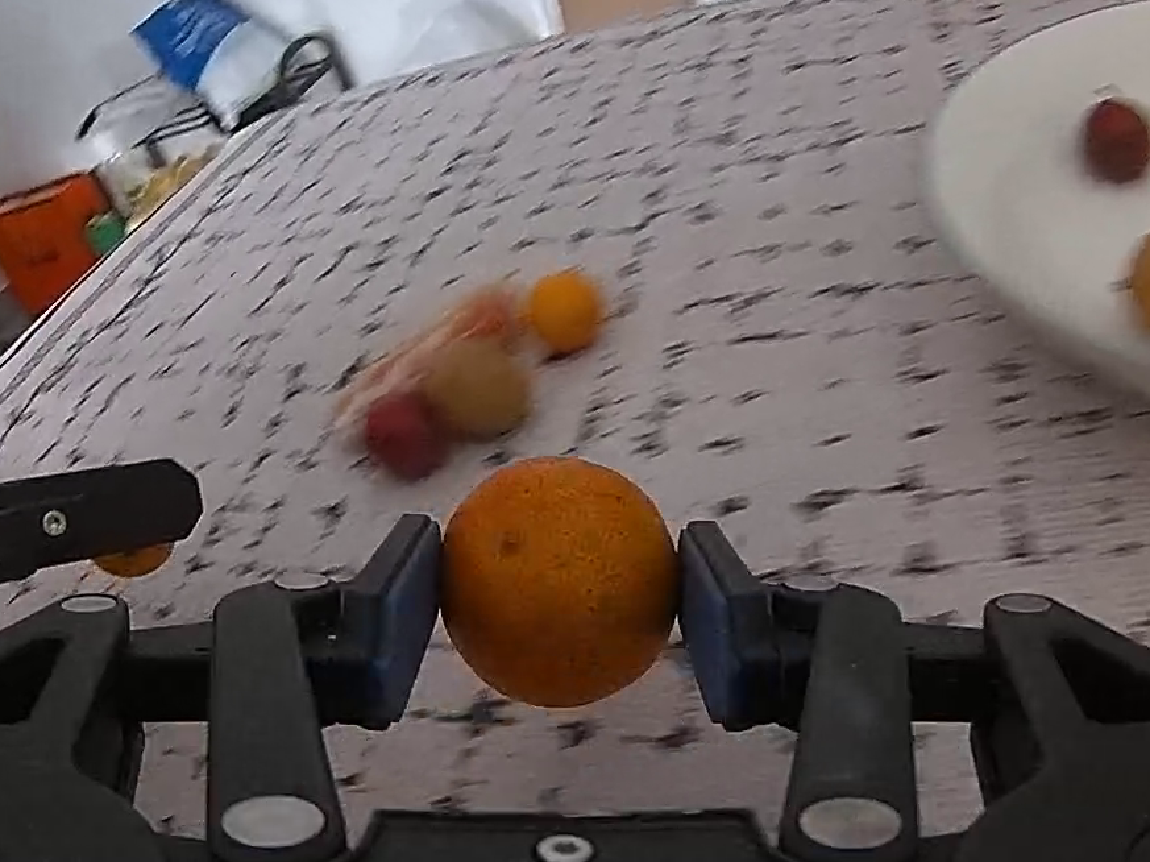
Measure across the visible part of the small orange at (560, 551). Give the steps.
Actual span ≈ 3.4 cm
Endpoints: (560, 458), (560, 707)
Apparent span = 707 − 458 = 249 px
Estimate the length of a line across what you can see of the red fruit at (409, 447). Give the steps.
Actual span ≈ 2.4 cm
Endpoints: (380, 400), (427, 475)
Apparent span = √((427 − 380)² + (475 − 400)²) = 89 px
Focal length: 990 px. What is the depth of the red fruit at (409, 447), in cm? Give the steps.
Distance from the camera = focal length × actual span ÷ apparent span = 990 × 2.4 ÷ 89 = 26.7 cm
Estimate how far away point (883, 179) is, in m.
0.307
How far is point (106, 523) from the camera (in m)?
0.161
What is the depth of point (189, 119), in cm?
197.2
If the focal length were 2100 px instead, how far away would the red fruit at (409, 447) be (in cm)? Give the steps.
Distance from the camera = focal length × actual span ÷ apparent span = 2100 × 2.4 ÷ 89 = 56.6 cm
